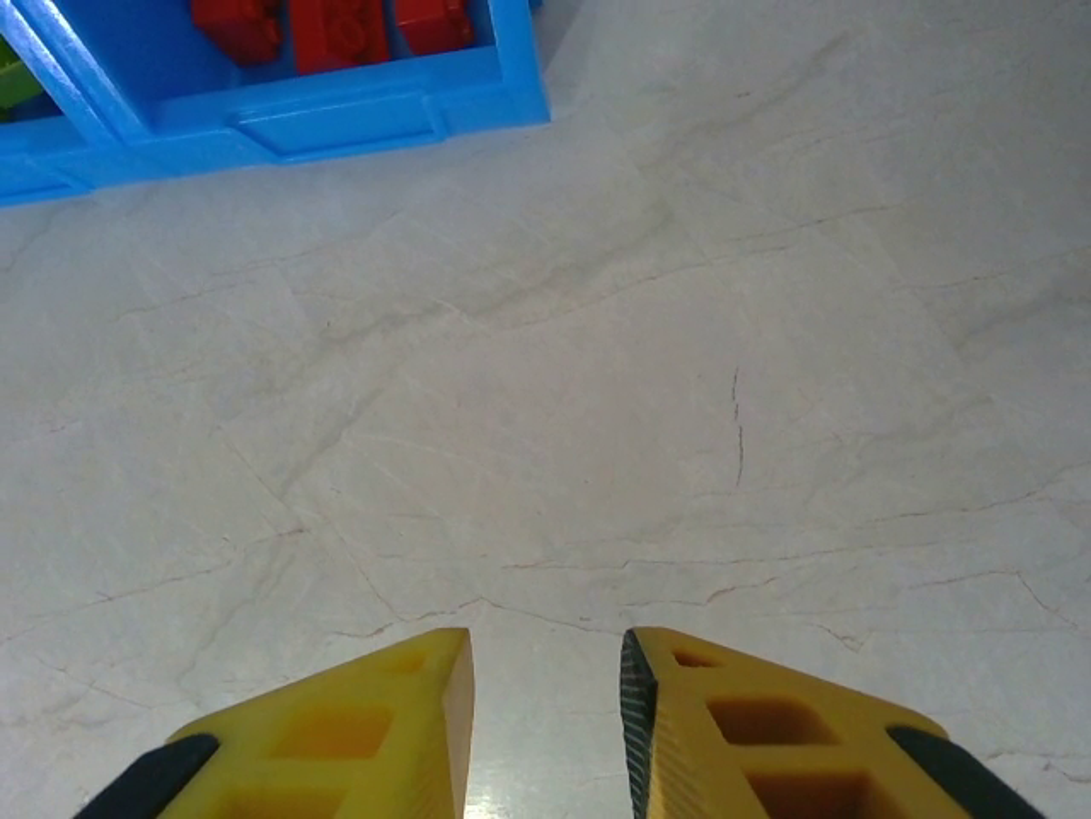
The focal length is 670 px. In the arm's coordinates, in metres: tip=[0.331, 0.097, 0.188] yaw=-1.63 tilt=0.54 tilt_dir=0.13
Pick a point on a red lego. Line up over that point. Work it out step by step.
Red lego: pixel (433, 26)
Spot straight below the gripper: (596, 532)
Gap right in the image ≈ -0.057 m
Gap up in the image ≈ 0.194 m
Image right, in the arm's axes = (cos(yaw), sin(yaw)) = (cos(-1.63), sin(-1.63)) = (-0.059, -0.998)
Image up, in the arm's axes = (-sin(yaw), cos(yaw)) = (0.998, -0.059)
Move = gap right × image right + gap up × image up = -0.057 × (-0.059, -0.998) + 0.194 × (0.998, -0.059) = (0.197, 0.045) m
New position = tip + move = (0.331, 0.097) + (0.197, 0.045) = (0.528, 0.142) m
Distance to move = √(0.197² + 0.045²) = 0.202 m
Lined up to begin with (within 0.02 m)? 0.202 ≥ 0.02, so no
